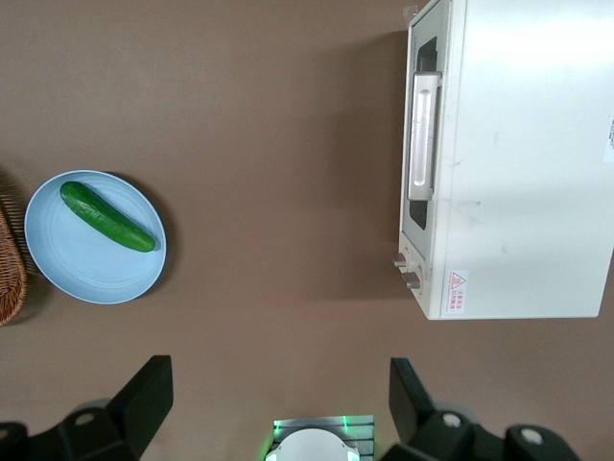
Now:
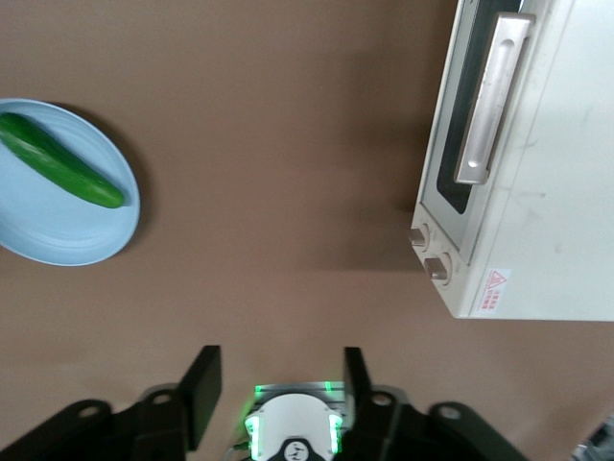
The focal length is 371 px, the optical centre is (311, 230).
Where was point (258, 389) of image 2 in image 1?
[277, 425]
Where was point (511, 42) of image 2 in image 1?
[427, 91]
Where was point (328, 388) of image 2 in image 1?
[344, 423]
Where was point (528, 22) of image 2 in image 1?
[436, 77]
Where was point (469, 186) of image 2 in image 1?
[425, 205]
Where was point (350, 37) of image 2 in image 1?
[328, 104]
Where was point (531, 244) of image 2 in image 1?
[480, 246]
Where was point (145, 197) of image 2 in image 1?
[171, 242]
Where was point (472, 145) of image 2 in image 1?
[414, 169]
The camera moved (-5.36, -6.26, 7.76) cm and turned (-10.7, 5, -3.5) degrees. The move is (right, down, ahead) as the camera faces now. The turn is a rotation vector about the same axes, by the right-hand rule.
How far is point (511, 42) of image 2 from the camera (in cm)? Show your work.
Match in image 1: (427, 91)
Lens distortion: small
With the camera's turn undone = (427, 91) rotated by (10.7, -5, 3.5) degrees = (412, 17)
Shift in x = 412 - 511 = -99 px
Pixels from centre = 412 - 311 = 101 px
Depth = (focal length * move right - pixels from centre * move ahead) / shift = (371 * (-5.36) - 101 * 7.76) / (-99) = (-1988.56 - 783.76) / (-99) = -2772.32 / (-99) = 28.0 cm
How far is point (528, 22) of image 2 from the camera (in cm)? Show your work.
Match in image 1: (436, 77)
Lens distortion: small
With the camera's turn undone = (436, 77) rotated by (10.7, -5, 3.5) degrees = (423, 2)
Shift in x = 423 - 528 = -105 px
Pixels from centre = 423 - 311 = 112 px
Depth = (focal length * move right - pixels from centre * move ahead) / shift = (371 * (-5.36) - 112 * 7.76) / (-105) = (-1988.56 - 869.12) / (-105) = -2857.68 / (-105) = 27.2 cm
